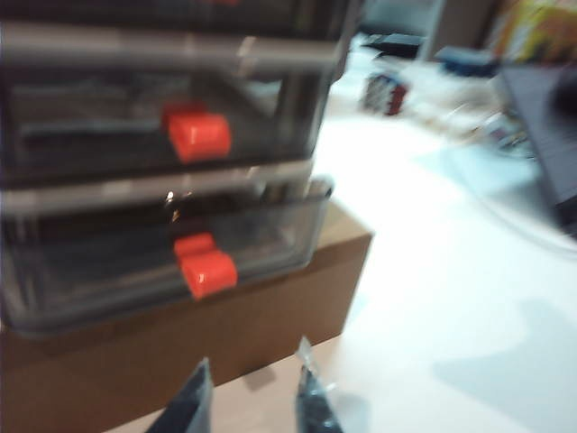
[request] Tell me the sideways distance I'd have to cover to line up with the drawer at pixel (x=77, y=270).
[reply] Taken left-right from the claw, the drawer at pixel (x=77, y=270) is located 7.3 cm to the left.
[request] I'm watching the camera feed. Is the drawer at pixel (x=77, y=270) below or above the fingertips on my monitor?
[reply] The drawer at pixel (x=77, y=270) appears above the fingertips in the picture.
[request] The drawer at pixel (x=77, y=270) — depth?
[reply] The depth of the drawer at pixel (x=77, y=270) is 15.3 cm.
